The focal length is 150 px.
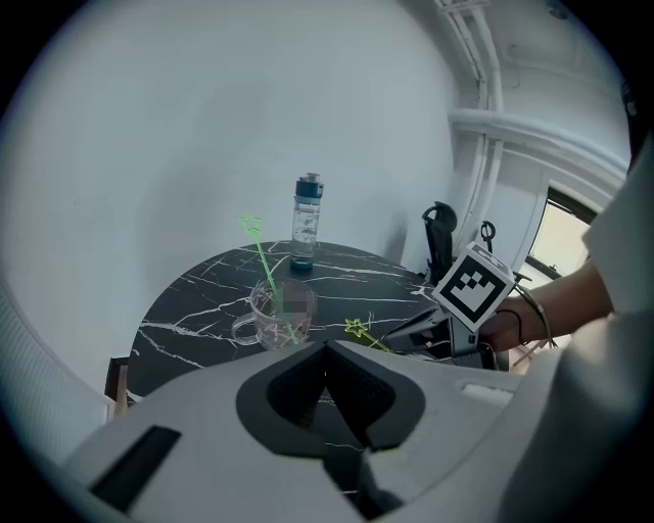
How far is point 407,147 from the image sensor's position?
34.07 inches

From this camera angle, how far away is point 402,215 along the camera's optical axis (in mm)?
1171

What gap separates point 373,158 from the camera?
78.1 centimetres

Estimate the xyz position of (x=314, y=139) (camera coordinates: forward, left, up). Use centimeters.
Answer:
(57.7, 5.3, 55.2)

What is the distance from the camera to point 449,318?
150mm

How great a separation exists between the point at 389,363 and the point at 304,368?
4.6cm

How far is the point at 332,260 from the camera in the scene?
1.753 feet

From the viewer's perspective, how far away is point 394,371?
5.9 cm

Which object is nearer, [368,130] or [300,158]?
[300,158]

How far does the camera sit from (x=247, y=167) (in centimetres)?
50.3

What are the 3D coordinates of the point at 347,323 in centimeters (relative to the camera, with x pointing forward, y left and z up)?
(29.3, -4.4, -12.1)

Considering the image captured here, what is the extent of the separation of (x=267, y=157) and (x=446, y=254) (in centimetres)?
103.5

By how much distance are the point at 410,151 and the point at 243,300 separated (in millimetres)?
1336

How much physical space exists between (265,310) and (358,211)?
83.9 centimetres

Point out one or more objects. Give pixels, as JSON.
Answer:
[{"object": "green star stick", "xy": [265, 264]}, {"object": "clear glass cup", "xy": [274, 316]}, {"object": "clear water bottle", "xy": [306, 222]}]

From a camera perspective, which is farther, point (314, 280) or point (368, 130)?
point (368, 130)

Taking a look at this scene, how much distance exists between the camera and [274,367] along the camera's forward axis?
0.209ft
